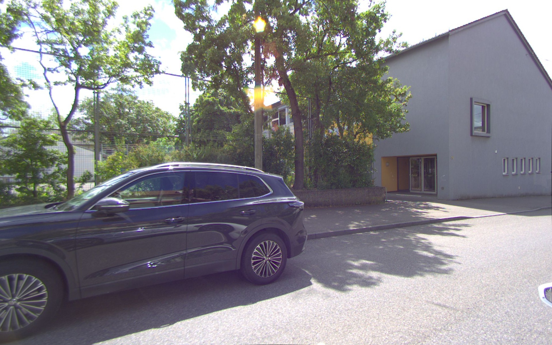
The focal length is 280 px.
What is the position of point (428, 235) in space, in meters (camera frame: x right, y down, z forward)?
(3.90, 1.52, 7.36)

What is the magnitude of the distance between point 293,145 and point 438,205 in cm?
773

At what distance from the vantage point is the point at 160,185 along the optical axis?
429cm

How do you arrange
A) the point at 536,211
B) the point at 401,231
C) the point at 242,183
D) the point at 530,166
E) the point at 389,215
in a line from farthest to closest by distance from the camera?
1. the point at 530,166
2. the point at 536,211
3. the point at 389,215
4. the point at 401,231
5. the point at 242,183

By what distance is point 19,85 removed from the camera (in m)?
7.23

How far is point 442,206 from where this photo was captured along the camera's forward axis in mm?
13340

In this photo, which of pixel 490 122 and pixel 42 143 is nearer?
pixel 42 143

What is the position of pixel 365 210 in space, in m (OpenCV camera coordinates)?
(3.50, 1.37, 11.38)

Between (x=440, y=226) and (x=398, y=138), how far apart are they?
501 inches

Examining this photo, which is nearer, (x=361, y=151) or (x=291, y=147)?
(x=291, y=147)

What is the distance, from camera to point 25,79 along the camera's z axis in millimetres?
7177

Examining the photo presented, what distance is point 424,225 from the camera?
8.75 metres

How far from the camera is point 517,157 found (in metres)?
22.9

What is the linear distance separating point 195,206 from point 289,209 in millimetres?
1407

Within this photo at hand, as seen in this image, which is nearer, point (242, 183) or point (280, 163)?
point (242, 183)

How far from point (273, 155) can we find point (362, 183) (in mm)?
5165

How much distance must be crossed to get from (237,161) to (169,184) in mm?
6307

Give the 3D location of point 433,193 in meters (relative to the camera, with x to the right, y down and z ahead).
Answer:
(10.41, 1.22, 18.96)

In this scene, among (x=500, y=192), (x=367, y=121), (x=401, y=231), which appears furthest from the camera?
(x=500, y=192)

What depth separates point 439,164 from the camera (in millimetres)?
17823

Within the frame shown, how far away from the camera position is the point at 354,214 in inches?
400

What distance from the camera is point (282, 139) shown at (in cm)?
1171

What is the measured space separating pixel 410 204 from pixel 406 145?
7299 millimetres
